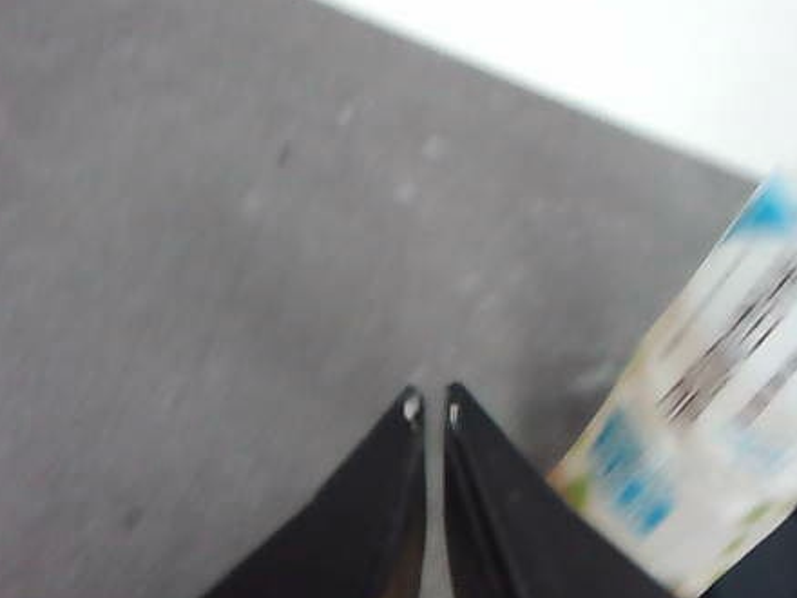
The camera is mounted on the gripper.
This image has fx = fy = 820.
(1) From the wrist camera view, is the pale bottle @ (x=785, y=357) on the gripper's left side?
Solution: no
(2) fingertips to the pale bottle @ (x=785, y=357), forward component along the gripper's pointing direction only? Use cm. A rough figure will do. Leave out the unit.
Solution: 9
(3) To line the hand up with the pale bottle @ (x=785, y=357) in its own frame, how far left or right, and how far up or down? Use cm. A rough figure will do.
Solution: 9 right / 4 down
